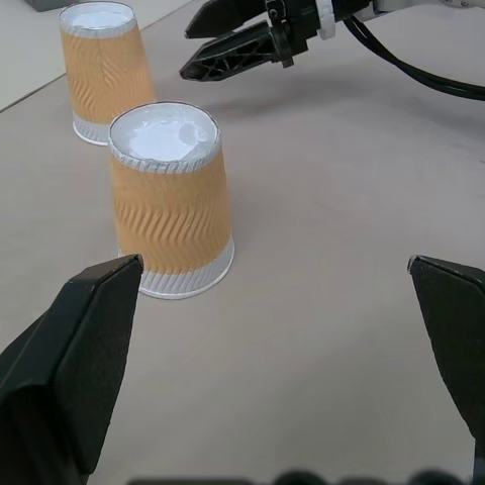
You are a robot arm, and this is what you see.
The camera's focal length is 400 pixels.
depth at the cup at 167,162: 17.1 cm
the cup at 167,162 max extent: 10.6 cm
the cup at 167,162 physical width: 5.9 cm
